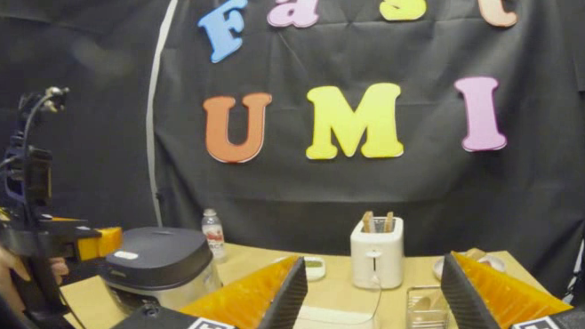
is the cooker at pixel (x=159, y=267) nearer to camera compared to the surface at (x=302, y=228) Yes.
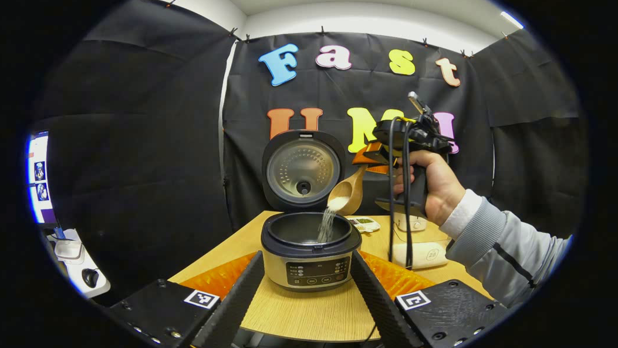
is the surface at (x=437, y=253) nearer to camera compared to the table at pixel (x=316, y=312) No.
